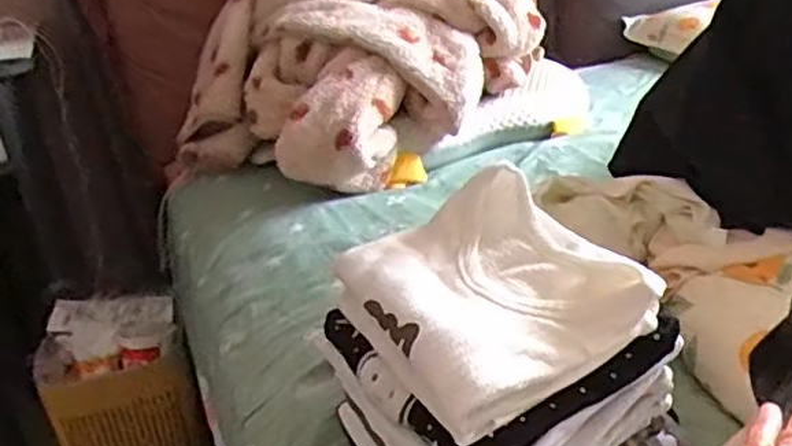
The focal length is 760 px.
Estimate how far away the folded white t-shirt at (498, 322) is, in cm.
51.8
